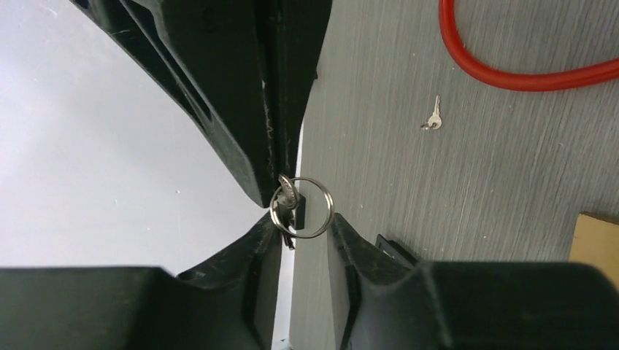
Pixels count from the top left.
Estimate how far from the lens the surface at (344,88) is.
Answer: 0.477 meters
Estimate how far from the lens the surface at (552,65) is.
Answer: 0.230 meters
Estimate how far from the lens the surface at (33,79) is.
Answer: 0.438 meters
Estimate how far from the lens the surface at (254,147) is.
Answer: 0.098 meters
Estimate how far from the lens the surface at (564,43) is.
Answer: 0.223 meters
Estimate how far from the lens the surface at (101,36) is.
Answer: 0.455 meters
